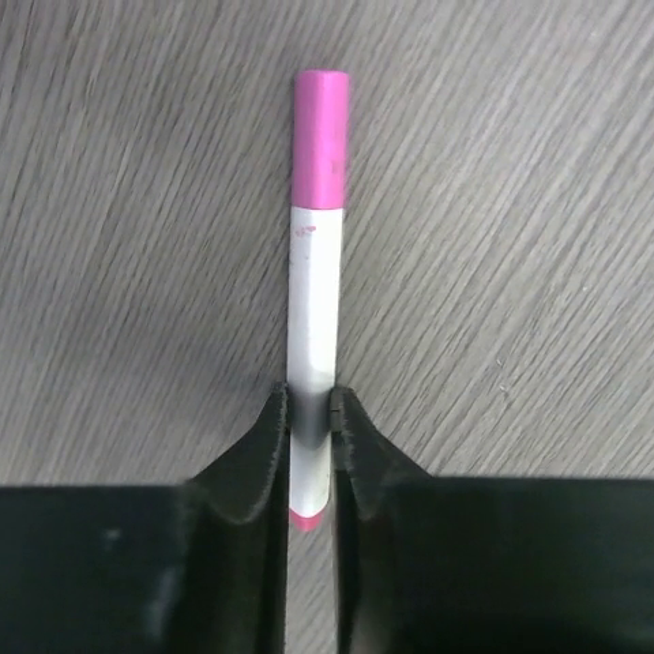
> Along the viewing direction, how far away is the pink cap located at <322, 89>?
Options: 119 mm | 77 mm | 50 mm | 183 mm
119 mm
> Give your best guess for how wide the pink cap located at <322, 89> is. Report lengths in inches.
0.5 in
